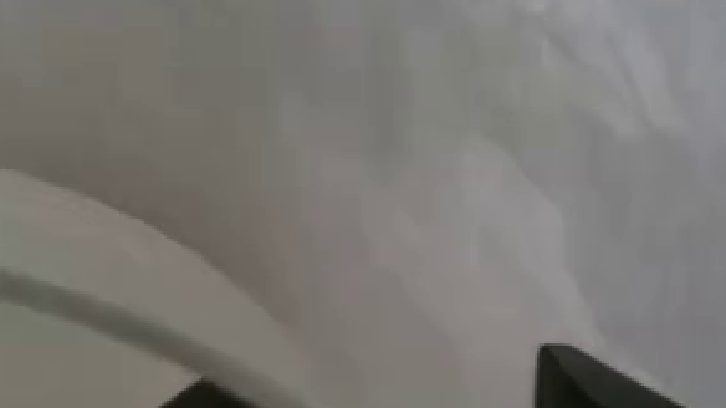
**How far is the surface at 538,195 from me, looking through this camera? No need to be exact.**
15 centimetres

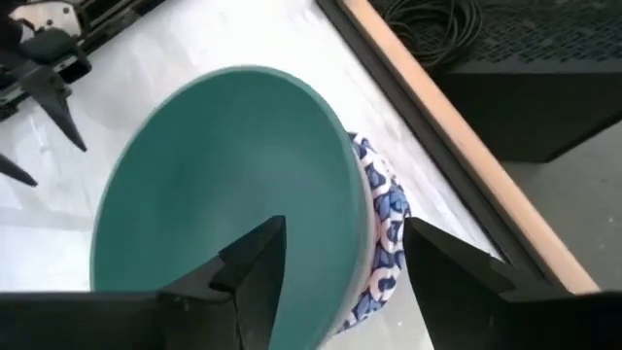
**How far is the surface at 400,287 from me, looking through this camera? No need to be exact.**
28 centimetres

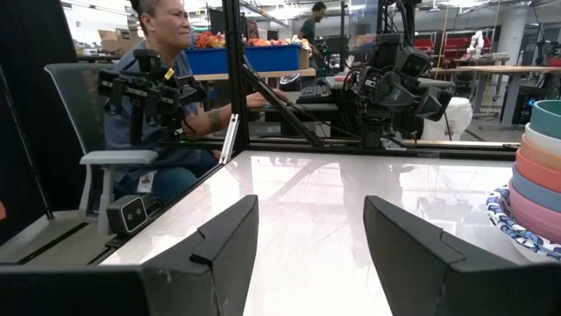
**How far is the surface at 394,93 from me, looking through this camera? No need to be exact.**
55 centimetres

